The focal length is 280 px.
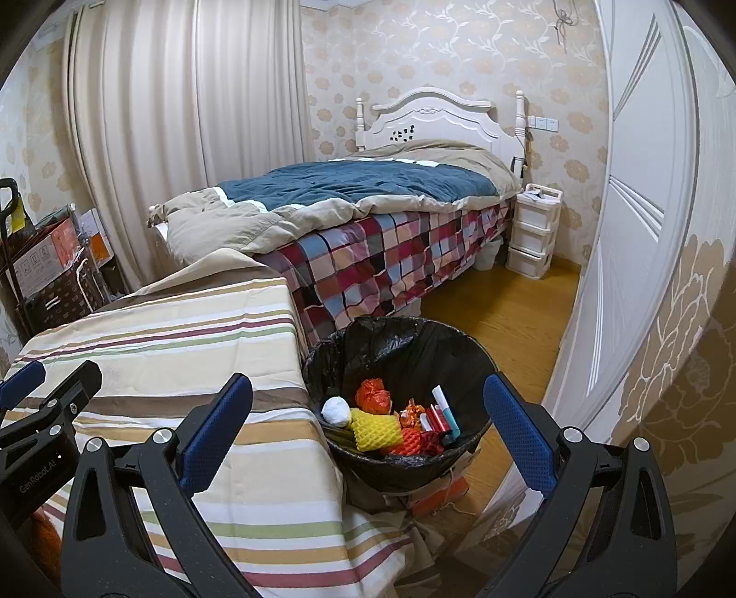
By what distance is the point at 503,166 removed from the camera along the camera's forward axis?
5.045 ft

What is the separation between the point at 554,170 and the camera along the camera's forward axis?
1.514 m

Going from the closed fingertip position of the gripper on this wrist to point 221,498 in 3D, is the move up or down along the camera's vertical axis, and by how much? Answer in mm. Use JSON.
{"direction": "down", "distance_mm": 122}

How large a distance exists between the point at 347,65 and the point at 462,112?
134.3 cm

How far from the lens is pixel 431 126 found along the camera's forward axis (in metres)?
1.939

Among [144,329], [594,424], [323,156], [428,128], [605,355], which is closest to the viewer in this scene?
[594,424]

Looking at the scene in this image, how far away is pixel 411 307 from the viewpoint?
4.289ft

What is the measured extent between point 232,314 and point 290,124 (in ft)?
7.814

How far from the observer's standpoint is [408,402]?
446 millimetres

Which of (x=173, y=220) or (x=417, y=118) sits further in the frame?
(x=417, y=118)

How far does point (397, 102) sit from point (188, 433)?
102.33 inches

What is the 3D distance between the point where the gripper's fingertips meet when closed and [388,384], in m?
0.351

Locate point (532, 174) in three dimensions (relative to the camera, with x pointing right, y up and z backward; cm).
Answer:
(116.5, 87.3, -163.9)

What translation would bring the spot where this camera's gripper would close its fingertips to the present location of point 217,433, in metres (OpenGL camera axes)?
(-0.050, -0.007, 0.055)

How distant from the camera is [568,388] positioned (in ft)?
1.606

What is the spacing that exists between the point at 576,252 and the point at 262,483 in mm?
2209

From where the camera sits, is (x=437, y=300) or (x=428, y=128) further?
(x=428, y=128)

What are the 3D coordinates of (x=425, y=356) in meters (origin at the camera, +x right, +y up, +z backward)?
(0.093, -0.097, -0.453)

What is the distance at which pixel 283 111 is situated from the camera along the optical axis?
200.2 cm

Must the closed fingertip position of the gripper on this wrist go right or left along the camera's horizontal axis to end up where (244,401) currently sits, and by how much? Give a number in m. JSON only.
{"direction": "left", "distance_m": 0.049}

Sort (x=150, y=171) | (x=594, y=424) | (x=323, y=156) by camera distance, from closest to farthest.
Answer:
(x=594, y=424) < (x=150, y=171) < (x=323, y=156)

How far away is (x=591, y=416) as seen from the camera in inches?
8.40

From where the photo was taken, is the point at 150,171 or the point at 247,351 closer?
the point at 247,351

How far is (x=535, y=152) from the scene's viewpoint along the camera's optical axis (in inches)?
61.03

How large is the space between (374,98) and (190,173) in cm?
175.0

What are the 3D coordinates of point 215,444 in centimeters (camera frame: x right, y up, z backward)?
(-4.8, -4.6, -7.1)

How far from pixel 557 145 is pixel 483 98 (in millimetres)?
642
